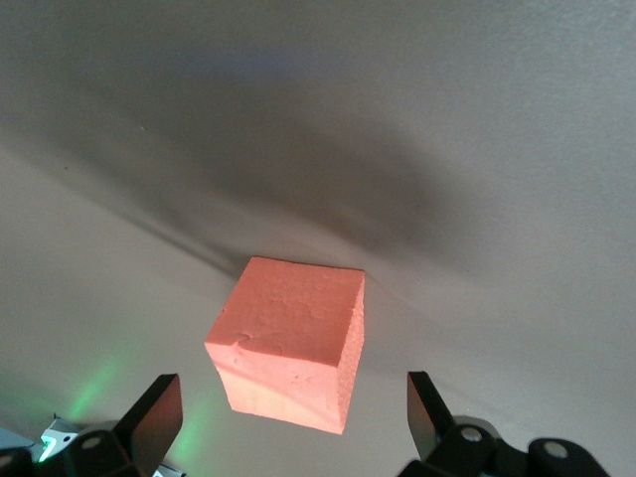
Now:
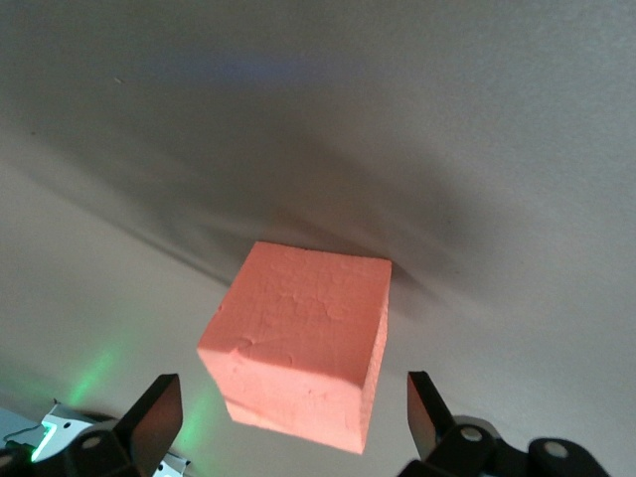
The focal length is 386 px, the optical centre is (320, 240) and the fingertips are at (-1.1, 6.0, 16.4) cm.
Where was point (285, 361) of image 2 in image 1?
[276, 351]
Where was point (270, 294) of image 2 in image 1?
[264, 299]
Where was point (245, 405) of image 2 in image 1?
[243, 394]
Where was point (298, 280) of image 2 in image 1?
[287, 288]
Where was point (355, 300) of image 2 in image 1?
[333, 303]
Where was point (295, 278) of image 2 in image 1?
[285, 286]
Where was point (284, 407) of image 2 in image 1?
[276, 393]
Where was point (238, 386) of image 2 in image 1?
[238, 374]
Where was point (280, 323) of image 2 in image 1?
[272, 321]
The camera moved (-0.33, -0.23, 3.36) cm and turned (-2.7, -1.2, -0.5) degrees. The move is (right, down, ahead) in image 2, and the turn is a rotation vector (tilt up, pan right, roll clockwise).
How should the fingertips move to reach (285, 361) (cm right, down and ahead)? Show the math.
Same point in image 1: (276, 351)
Lens distortion: small
Corrected for the turn = (276, 351) rotated by (2.7, 1.2, 0.5) degrees = (284, 331)
Disparity in y = 331 - 361 = -30 px
Pixels from centre = 331 - 240 = 91 px
Depth = (focal length * move down - pixels from centre * move ahead) / disparity = (386 * (-0.23) - 91 * 3.36) / (-30) = (-88.78 - 305.76) / (-30) = -394.54 / (-30) = 13.2 cm
Right of the camera = (x - centre x) * depth / focal length = (285 - 320) * 13.2 / 386 = -1.2 cm
Down from the camera = (y - centre y) * depth / focal length = (361 - 240) * 13.2 / 386 = 4.1 cm
Offset = (right, down, depth) - fingertips = (-1.2, 4.1, 13.2) - (-1.1, 6.0, 16.4) = (-0.1, -1.9, -3.2) cm
Would closing now pinch that exact spot? no
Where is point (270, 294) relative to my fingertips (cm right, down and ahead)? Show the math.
Same point in image 1: (264, 299)
Lens distortion: small
Corrected for the turn = (264, 299) rotated by (2.7, 1.2, 0.5) degrees = (272, 280)
Disparity in y = 280 - 294 = -14 px
Pixels from centre = 280 - 240 = 40 px
Depth = (focal length * move down - pixels from centre * move ahead) / disparity = (386 * (-0.23) - 40 * 3.36) / (-14) = (-88.78 - 134.4) / (-14) = -223.18 / (-14) = 15.9 cm
Right of the camera = (x - centre x) * depth / focal length = (270 - 320) * 15.9 / 386 = -2.1 cm
Down from the camera = (y - centre y) * depth / focal length = (294 - 240) * 15.9 / 386 = 2.2 cm
Offset = (right, down, depth) - fingertips = (-2.1, 2.2, 15.9) - (-1.1, 6.0, 16.4) = (-1.0, -3.8, -0.5) cm
Would closing now pinch that exact spot? no
